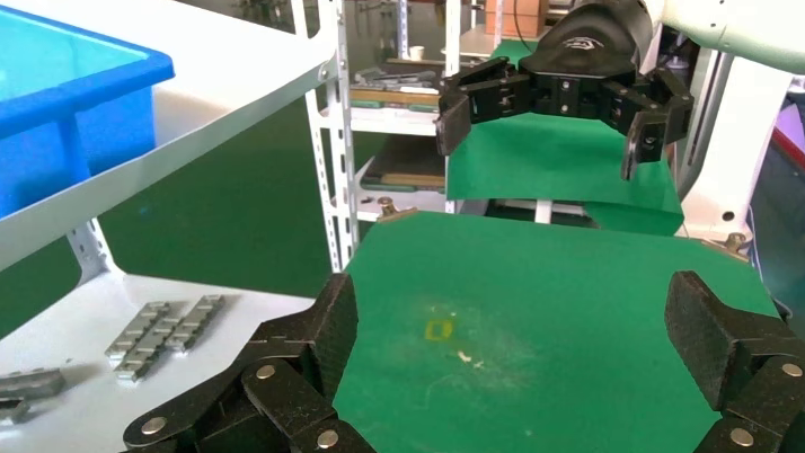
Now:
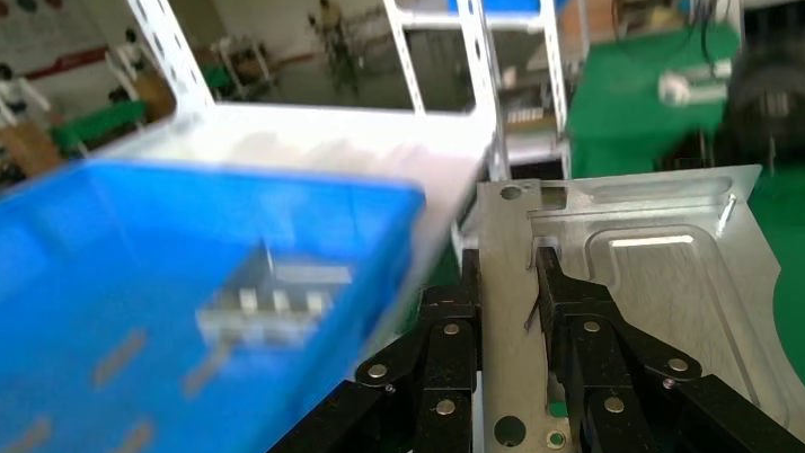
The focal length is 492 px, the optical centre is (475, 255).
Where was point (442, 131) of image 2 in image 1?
[271, 50]
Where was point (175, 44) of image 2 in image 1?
out of view
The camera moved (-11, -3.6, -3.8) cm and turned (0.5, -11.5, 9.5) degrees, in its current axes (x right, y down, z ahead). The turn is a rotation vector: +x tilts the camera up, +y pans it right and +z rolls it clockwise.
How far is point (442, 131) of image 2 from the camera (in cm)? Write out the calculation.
Match in image 1: (271, 50)
Lens distortion: small
Without the rotation = (271, 50) rotated by (-0.5, 11.5, -9.5) degrees = (351, 94)
Parallax in x = 351 - 442 = -91 px
Pixels from centre = 351 - 475 = -124 px
Depth = (focal length * move right - pixels from centre * move ahead) / parallax = (492 * (-11) - (-124) * (-3.8)) / (-91) = (-5412 - 471.2) / (-91) = -5883.2 / (-91) = 64.7 cm
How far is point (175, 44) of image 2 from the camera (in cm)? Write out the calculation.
Match in image 1: out of view, so can't triangulate
Depth by eye ≈ 77.0 cm
